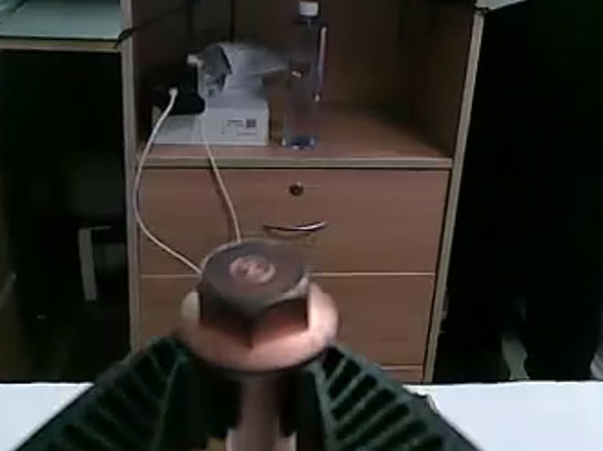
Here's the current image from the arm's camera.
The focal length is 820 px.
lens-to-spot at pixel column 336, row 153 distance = 141 cm.
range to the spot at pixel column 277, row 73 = 154 cm.
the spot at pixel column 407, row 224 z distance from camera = 143 cm.
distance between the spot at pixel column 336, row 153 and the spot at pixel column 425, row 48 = 34 cm.
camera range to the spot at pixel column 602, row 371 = 187 cm.
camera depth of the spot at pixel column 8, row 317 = 163 cm.
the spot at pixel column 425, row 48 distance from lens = 159 cm.
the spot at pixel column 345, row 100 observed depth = 171 cm.
